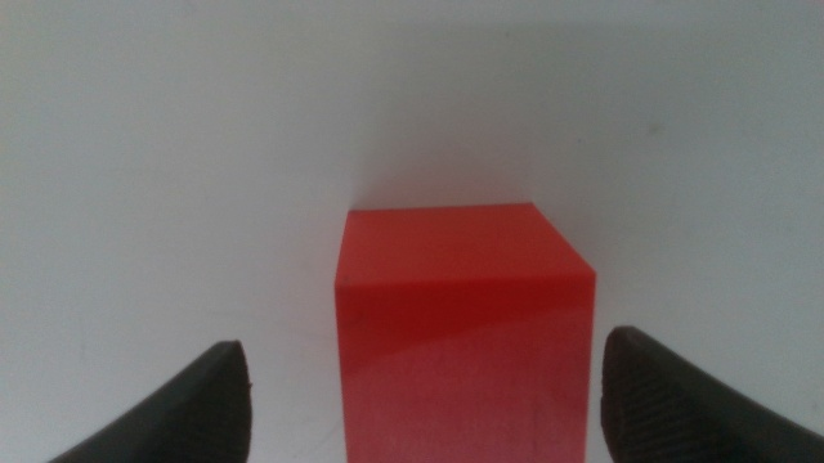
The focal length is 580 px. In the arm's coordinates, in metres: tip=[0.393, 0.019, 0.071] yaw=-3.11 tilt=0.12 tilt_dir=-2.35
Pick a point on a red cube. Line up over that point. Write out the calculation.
Red cube: at (465, 328)
Going straight down, the gripper lands at: (430, 382)
Offset right in the picture ≈ 0.007 m
Offset up in the picture ≈ 0.012 m
Picture right, in the arm's axes = (cos(yaw), sin(yaw)) = (cos(-3.11), sin(-3.11)) = (-1.000, -0.032)
Picture up, in the arm's axes = (-sin(yaw), cos(yaw)) = (0.032, -1.000)
Move = offset right · picture right + offset up · picture up = 0.007 · (-1.000, -0.032) + 0.012 · (0.032, -1.000) = (-0.007, -0.012) m
Goal = tip + move = (0.393, 0.019) + (-0.007, -0.012) = (0.386, 0.007) m
Length of the move = √((-0.007)² + (-0.012)²) = 0.014 m
Lined up to begin with (within 0.02 m)? 0.014 < 0.02, so yes
